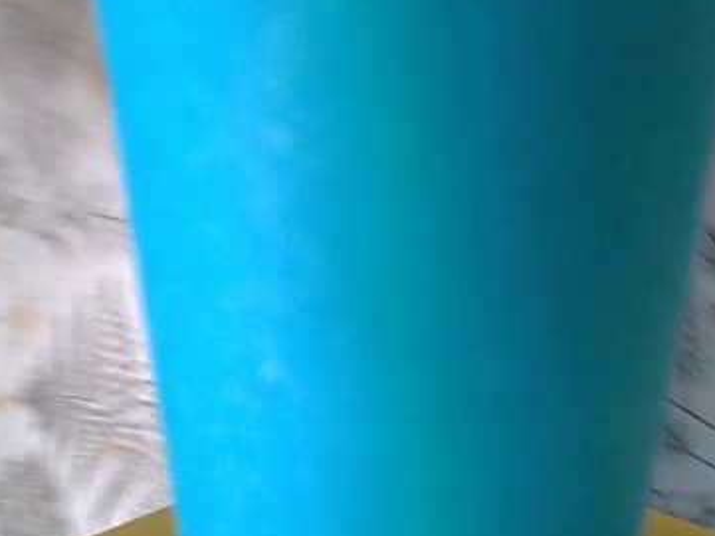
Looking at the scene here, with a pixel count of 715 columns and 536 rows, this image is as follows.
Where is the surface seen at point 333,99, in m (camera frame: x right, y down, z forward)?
(-0.001, -0.009, 0.041)

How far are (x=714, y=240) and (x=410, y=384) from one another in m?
0.147

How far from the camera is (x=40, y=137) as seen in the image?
0.365m

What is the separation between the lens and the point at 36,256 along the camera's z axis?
362 millimetres

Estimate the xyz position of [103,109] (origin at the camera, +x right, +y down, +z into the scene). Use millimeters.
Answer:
(-109, -68, 331)

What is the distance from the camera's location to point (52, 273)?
352mm

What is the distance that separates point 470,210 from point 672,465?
0.510ft

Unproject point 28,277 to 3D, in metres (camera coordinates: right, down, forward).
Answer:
(-0.153, 0.004, 0.365)

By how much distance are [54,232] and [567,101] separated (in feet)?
1.130

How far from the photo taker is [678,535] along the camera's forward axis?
7.2cm

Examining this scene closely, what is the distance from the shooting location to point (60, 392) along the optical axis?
34.3cm

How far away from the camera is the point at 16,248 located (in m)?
0.375

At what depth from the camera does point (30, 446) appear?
14.08 inches

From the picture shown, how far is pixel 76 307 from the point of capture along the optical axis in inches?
13.32

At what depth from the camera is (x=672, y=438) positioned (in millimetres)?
176
